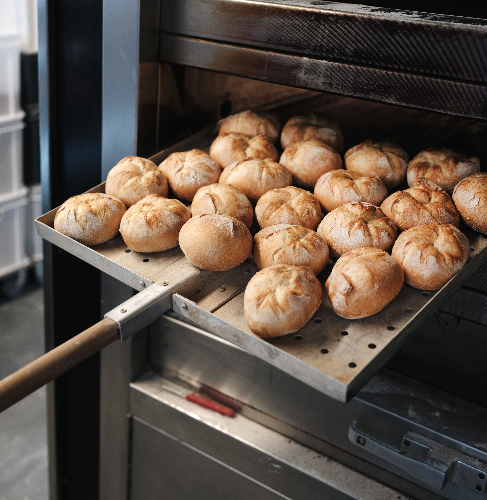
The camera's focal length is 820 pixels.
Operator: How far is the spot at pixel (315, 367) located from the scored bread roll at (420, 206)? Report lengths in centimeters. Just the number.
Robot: 29.3
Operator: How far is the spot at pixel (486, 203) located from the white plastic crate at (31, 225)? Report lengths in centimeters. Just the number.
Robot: 192.8
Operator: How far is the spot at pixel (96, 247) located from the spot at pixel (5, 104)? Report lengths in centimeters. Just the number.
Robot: 147.1
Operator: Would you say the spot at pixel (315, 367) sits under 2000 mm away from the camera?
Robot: yes
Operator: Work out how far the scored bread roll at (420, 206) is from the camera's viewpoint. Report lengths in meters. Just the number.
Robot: 1.043
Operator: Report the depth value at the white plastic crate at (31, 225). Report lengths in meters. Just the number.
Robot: 2.675
